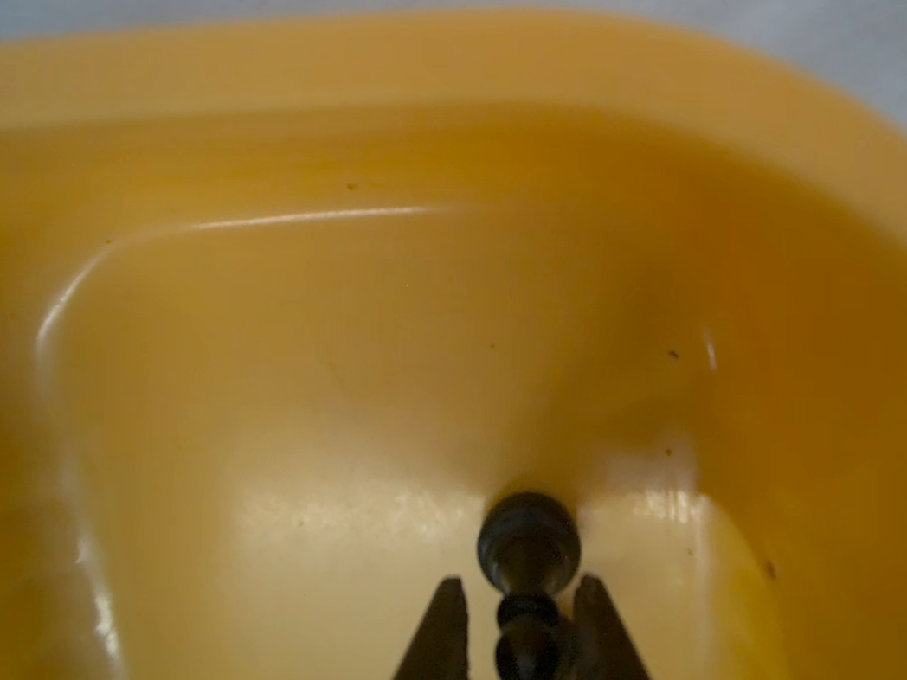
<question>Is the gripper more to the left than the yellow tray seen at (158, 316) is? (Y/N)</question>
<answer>N.</answer>
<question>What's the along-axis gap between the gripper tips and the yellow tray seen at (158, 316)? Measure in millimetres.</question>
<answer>Something like 34 millimetres.</answer>
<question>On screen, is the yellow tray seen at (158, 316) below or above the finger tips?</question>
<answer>The yellow tray seen at (158, 316) appears above the finger tips in the image.</answer>
